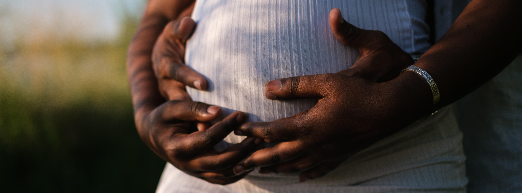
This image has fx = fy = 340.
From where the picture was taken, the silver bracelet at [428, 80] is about 0.355 metres away.
